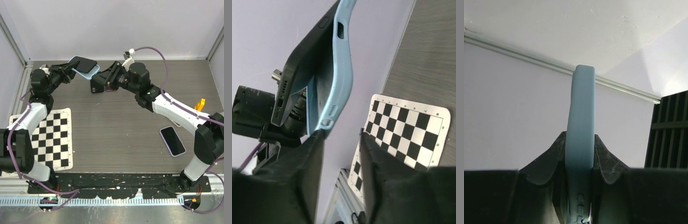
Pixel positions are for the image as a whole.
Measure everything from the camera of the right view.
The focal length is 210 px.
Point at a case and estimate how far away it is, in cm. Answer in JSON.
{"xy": [579, 105], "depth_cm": 10.9}
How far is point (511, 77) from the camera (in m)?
0.883
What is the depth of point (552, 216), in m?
0.067
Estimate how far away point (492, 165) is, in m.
0.824
